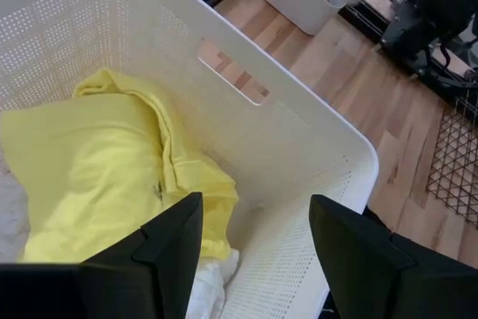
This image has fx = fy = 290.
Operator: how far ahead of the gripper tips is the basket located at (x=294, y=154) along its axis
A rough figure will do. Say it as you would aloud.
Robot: One hundred eighty millimetres.
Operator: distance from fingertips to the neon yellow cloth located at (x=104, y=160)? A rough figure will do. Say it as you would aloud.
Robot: One hundred seventy millimetres.
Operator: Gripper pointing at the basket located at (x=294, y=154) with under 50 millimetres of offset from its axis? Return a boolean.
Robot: False
